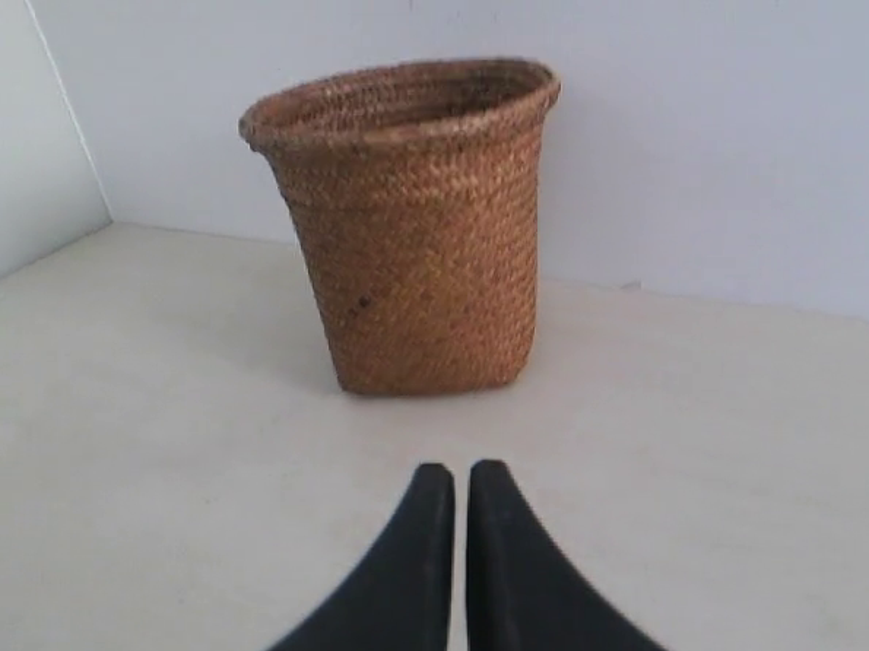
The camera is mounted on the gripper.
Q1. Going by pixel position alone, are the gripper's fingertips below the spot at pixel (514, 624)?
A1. no

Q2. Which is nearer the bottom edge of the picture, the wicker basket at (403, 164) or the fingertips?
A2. the fingertips

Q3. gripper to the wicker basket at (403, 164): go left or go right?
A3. left

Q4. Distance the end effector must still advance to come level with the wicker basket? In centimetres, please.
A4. around 40.1 cm

